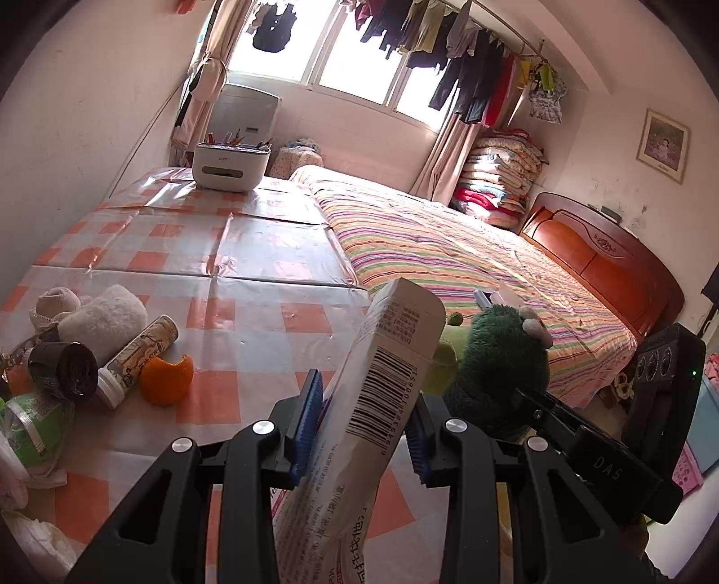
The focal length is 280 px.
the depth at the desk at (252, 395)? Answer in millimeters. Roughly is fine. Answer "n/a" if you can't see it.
218 mm.
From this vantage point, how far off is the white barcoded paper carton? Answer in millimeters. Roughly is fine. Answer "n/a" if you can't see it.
87 mm.
